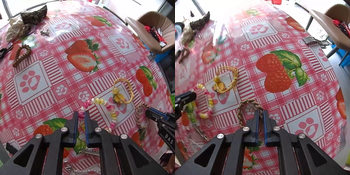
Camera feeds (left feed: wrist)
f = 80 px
The strawberry tablecloth seen at 53,64: less than 33 centimetres from camera? Answer yes or no.
yes
I need to know if the surface at 139,45 is closer than 10 centimetres to the camera. Answer yes or no.
no
the surface at 41,32 or the surface at 57,120 nearer to camera
surface at 57,120
Out of the surface at 110,26 and the surface at 28,83, which is closer in?
surface at 28,83
Tell me how far into the scene the surface at 138,71 sits, measured from the camera. (in centimeters) Number only.
19
